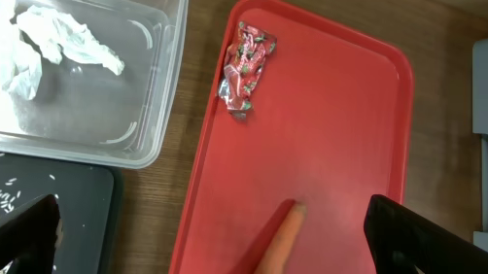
How does the arm need to move the fingertips, in the gripper frame, to reach the orange carrot? Answer in centimeters. Answer in JSON. Count right and down and forward as positive.
=> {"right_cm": 6.3, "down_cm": 25.1, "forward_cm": 17.4}
left or right for the red candy wrapper
Answer in JSON.
=> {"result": "right"}
Teleop check — nudging the hand 60 centimeters forward, would it still be short of the red tray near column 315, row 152? Answer in JSON.
=> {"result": false}
side-to-side offset of the red tray from fingertips
Answer in centimeters. Answer in JSON. Use signs: + is right.
=> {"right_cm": 13.4}
